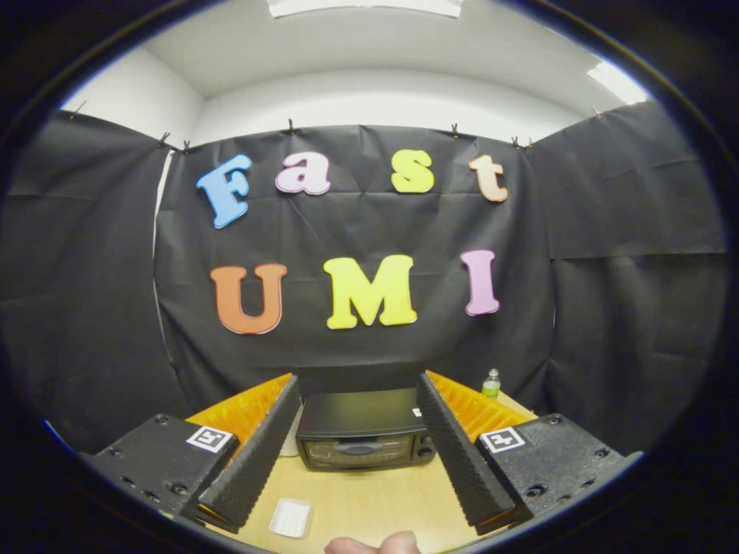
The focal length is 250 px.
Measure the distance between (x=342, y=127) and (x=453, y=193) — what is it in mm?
631

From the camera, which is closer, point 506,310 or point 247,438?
point 247,438

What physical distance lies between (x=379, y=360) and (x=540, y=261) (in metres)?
0.92

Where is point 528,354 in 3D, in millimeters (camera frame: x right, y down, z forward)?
(769, 421, 955)

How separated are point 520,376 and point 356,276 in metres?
0.97

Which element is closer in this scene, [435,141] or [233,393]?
[233,393]

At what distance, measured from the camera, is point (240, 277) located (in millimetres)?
883

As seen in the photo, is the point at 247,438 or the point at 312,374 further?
the point at 312,374

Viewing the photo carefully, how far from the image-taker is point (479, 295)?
0.98 m

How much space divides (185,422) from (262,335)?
89.6cm

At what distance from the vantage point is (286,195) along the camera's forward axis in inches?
36.88

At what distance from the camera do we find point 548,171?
927 millimetres

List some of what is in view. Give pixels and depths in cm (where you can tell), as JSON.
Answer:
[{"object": "small white tray", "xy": [289, 516]}, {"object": "person", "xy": [399, 545]}, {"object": "small bottle", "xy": [491, 383], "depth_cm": 66.7}, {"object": "wooden table", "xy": [364, 500]}]

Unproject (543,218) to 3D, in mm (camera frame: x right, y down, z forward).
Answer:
(894, -345, 1001)

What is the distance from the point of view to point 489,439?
6.0 cm

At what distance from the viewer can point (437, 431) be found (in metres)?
0.09

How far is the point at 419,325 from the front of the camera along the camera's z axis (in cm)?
96.0

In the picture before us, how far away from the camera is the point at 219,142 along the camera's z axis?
2.830ft
